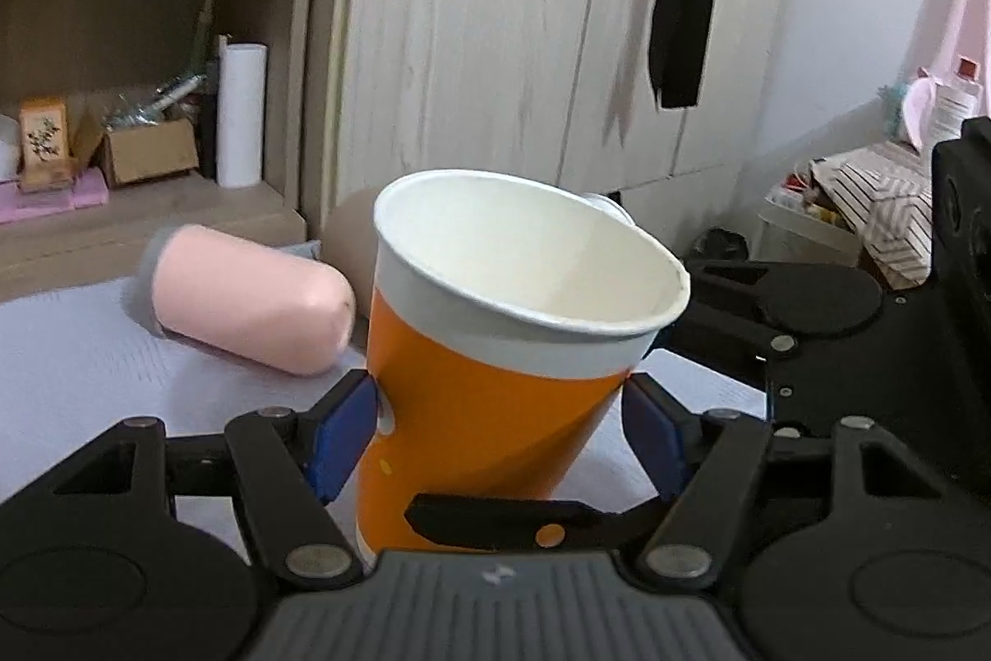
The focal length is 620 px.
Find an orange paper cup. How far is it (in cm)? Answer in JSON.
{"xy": [484, 354], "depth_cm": 12.4}
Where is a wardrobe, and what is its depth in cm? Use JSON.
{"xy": [502, 2], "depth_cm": 72.4}
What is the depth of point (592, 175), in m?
0.996
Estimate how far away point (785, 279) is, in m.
0.194
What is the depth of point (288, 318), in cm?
28.5
